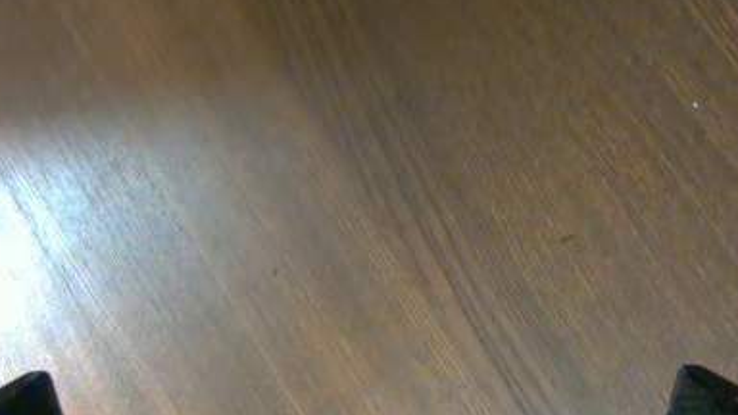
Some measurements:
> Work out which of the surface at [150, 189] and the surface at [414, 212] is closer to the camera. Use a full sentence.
Of the surface at [150, 189] and the surface at [414, 212], the camera is closer to the surface at [414, 212].
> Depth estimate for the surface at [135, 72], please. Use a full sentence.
The z-distance from the camera to the surface at [135, 72] is 36.2 cm.
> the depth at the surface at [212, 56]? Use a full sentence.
In this image, the depth of the surface at [212, 56] is roughly 34.5 cm.
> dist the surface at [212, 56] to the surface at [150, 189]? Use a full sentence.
The actual distance between the surface at [212, 56] and the surface at [150, 189] is close to 8.6 cm.
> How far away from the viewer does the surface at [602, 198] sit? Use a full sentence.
By my estimate, the surface at [602, 198] is 28.7 cm from the camera.
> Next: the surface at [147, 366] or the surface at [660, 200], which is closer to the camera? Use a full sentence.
From the camera's viewpoint, the closer of the surface at [147, 366] and the surface at [660, 200] is the surface at [660, 200].
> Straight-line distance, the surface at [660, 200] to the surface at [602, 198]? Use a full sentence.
The Euclidean distance from the surface at [660, 200] to the surface at [602, 198] measures 2.5 cm.
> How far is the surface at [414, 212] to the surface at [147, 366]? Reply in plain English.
Straight-line distance, the surface at [414, 212] to the surface at [147, 366]: 19.2 cm.
